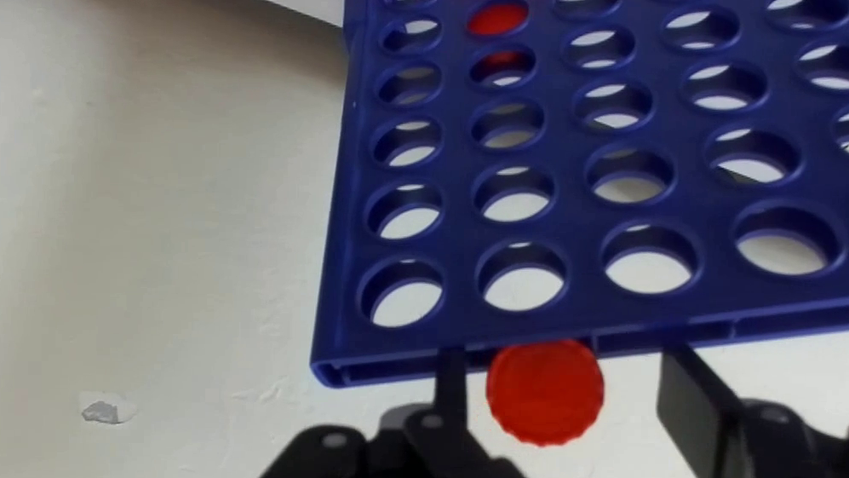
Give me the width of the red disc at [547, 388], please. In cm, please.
3.0 centimeters.

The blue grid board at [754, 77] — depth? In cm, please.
19.9 centimeters.

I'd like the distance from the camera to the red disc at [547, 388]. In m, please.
0.163 meters.

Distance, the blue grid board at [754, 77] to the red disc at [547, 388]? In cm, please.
12.3 centimeters.

